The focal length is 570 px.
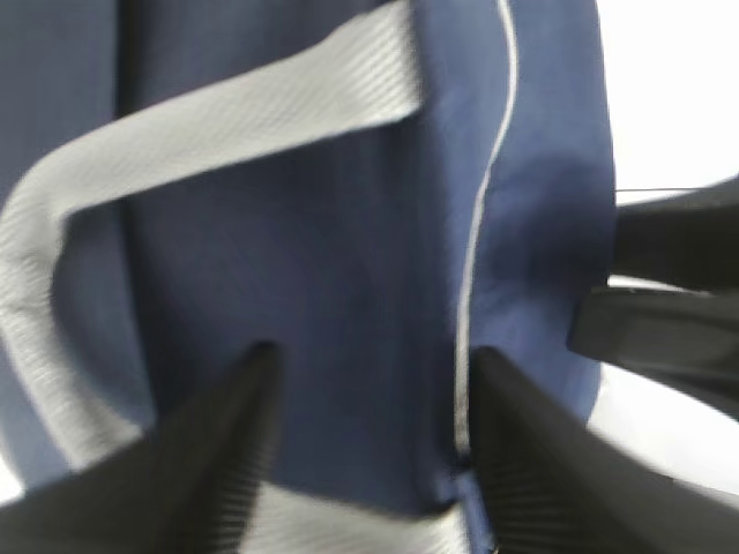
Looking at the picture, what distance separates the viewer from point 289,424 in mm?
124

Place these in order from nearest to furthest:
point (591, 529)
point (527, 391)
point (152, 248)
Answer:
point (591, 529) < point (527, 391) < point (152, 248)

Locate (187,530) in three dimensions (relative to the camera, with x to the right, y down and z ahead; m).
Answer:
(-0.020, 0.030, 0.064)

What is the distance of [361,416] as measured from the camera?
0.118 meters

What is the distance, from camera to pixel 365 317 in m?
0.117

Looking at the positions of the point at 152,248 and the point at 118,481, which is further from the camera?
the point at 152,248

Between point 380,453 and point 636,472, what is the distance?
0.054 meters

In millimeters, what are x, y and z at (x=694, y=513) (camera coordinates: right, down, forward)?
(36, 28, 63)

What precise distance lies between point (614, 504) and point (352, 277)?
0.066 m

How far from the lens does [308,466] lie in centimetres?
12.2

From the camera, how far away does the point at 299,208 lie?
12.0cm

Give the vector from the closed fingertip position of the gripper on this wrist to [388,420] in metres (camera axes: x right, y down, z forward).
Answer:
(0.002, 0.001, -0.006)

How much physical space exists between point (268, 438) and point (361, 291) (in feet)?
0.111

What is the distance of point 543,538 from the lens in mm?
78

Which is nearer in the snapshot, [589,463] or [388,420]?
[589,463]

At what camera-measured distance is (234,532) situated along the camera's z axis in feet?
0.291

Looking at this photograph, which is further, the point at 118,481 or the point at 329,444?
the point at 329,444

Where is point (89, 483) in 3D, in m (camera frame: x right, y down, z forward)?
(-0.033, 0.026, 0.067)

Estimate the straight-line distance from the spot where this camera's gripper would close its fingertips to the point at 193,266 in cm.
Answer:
5.3

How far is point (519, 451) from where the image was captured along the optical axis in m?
0.089

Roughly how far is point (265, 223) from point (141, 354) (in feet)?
0.155

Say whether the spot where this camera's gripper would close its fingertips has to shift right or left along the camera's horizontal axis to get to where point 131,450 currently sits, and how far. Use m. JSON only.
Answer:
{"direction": "left", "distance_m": 0.034}

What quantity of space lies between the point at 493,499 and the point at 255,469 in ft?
0.140

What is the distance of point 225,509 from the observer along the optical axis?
0.082 m

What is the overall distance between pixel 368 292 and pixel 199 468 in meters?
0.053

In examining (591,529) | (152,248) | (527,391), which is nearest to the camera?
(591,529)
